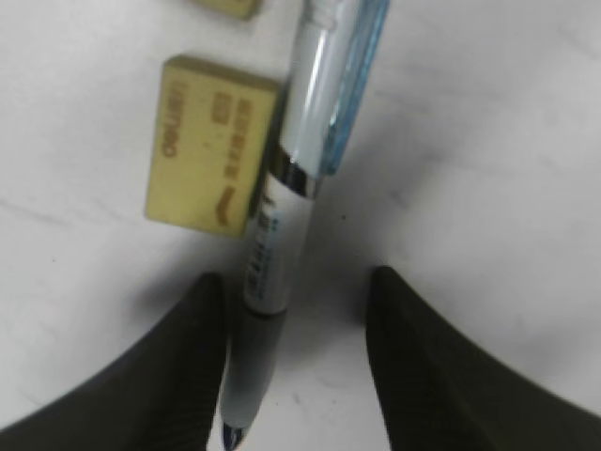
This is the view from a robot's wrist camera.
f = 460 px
the spot at pixel (x=470, y=404) camera distance: 65 mm
the spot at pixel (x=221, y=259) depth estimate: 111 mm
depth order the spot at pixel (x=334, y=400) vs the spot at pixel (x=355, y=92) - farther: the spot at pixel (x=334, y=400)
depth reading for the spot at pixel (x=32, y=150): 98 mm
the spot at pixel (x=490, y=141) depth: 98 mm
the spot at pixel (x=568, y=149) camera range: 99 mm
